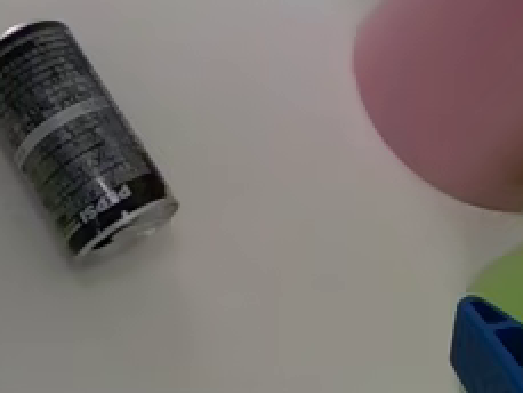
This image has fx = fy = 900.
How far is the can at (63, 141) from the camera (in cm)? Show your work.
Real size ≈ 5.2 cm
Edge pixels: (16, 170), (118, 108)
Apparent size = √((118 − 16)² + (170 − 108)²) = 119 px
Depth = focal length × real size / apparent size = 900 × 5.2 / 119 = 39.3 cm
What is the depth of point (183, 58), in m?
0.49
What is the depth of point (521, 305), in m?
0.40
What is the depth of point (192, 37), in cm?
49.6
